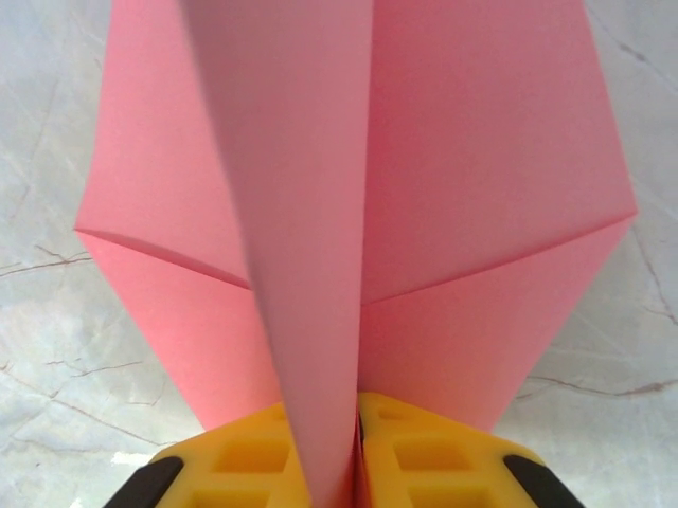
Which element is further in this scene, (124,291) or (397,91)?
(124,291)

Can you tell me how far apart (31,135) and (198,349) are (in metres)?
0.058

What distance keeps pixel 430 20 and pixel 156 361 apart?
0.092m

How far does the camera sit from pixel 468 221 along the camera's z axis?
0.076 m

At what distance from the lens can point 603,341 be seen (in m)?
0.079

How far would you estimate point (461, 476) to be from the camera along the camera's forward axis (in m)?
0.058

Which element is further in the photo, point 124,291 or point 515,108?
point 124,291

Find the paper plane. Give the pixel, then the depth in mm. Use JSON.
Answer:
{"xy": [477, 212], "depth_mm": 76}

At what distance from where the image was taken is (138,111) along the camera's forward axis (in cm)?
8.1

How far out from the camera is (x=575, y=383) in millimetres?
82

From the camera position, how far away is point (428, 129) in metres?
0.073

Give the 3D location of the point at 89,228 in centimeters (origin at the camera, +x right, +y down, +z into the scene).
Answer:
(-5.3, -0.6, 9.0)

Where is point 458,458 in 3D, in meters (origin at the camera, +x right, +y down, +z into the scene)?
(0.020, 0.032, 0.066)

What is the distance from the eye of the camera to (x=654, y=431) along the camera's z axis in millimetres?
83

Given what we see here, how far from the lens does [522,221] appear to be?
0.245 ft

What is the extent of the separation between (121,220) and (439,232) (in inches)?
2.56
